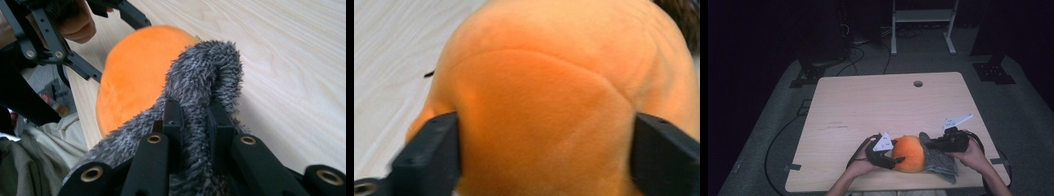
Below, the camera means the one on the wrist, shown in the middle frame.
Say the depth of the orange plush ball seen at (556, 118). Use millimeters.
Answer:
Roughly 83 mm from the viewpoint.
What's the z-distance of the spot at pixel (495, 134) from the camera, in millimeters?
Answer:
I'd estimate 86 mm.
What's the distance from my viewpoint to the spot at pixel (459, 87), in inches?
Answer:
Roughly 3.5 in.
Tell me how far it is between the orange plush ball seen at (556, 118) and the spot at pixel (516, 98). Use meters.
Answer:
That's roughly 0.013 m.
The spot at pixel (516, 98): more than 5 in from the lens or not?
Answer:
No.
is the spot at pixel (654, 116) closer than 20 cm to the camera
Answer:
Yes.
